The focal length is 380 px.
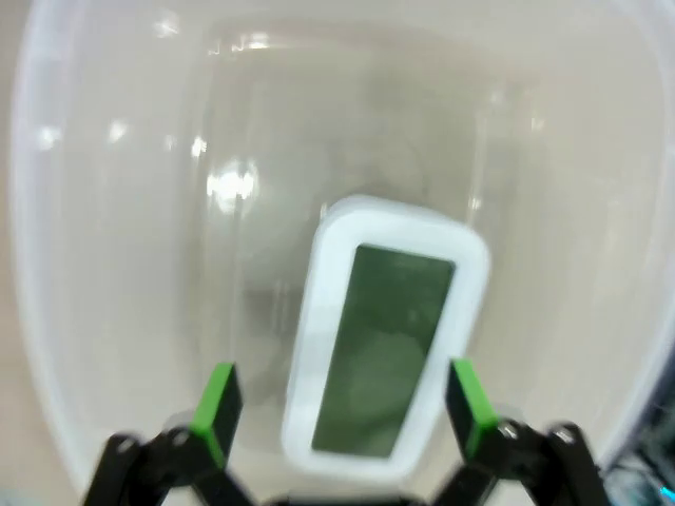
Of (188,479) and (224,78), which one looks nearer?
(188,479)

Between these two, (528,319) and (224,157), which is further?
(528,319)

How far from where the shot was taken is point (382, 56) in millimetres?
166

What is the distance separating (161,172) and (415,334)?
149 millimetres

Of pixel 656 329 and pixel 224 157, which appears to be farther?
pixel 656 329

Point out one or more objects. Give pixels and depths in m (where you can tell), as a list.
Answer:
- clear plastic tub [128, 233]
- unwrapped clock [385, 353]: 0.157 m

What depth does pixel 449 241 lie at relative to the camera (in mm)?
142

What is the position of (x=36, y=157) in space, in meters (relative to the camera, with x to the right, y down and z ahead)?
(-0.187, -0.064, 0.178)

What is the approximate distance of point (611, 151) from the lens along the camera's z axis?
0.577 ft

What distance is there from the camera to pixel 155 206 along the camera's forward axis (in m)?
0.188

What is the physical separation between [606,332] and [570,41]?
0.184m

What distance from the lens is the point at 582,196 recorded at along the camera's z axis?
0.184 m

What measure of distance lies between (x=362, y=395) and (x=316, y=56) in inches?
6.29

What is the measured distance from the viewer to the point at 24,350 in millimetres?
220

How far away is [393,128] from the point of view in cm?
17.7

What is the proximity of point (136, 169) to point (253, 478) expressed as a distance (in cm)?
22.5

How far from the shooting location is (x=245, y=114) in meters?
0.175

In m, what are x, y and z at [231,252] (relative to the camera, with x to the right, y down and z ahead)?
(-0.056, -0.004, 0.196)
